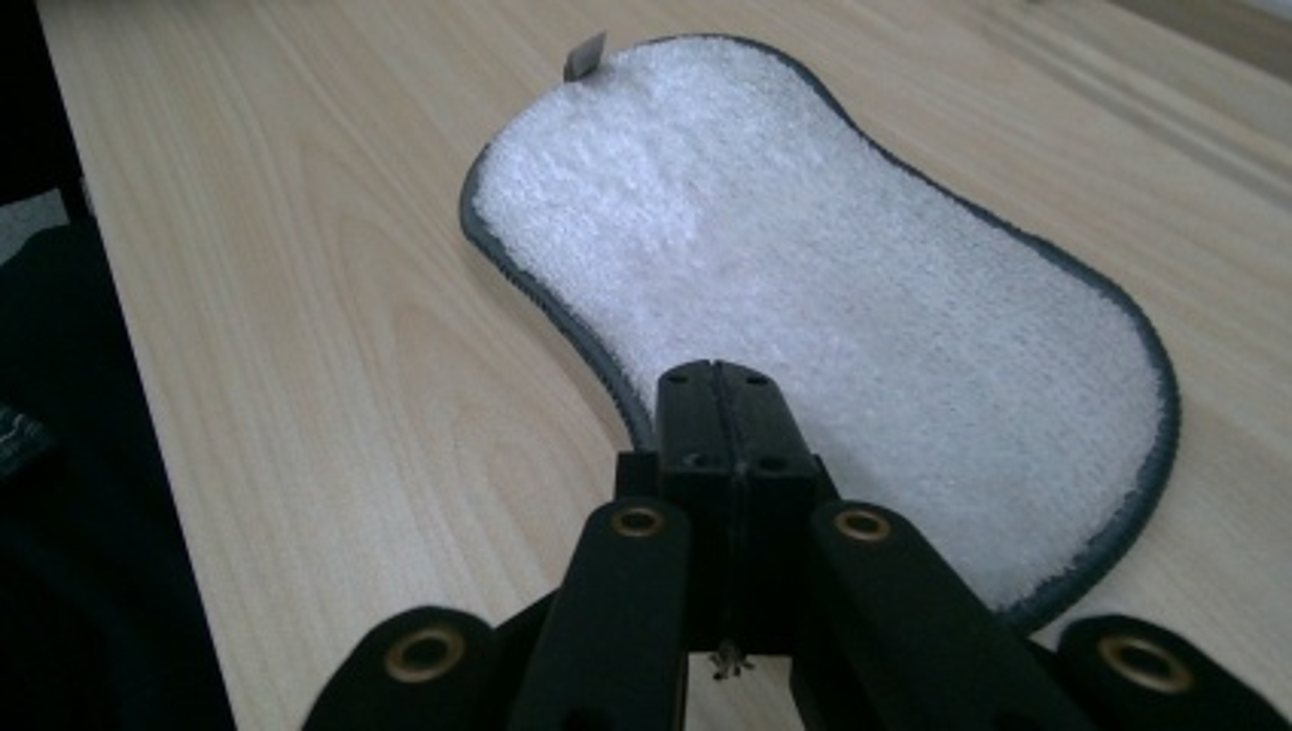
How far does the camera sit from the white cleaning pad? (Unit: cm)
12.8

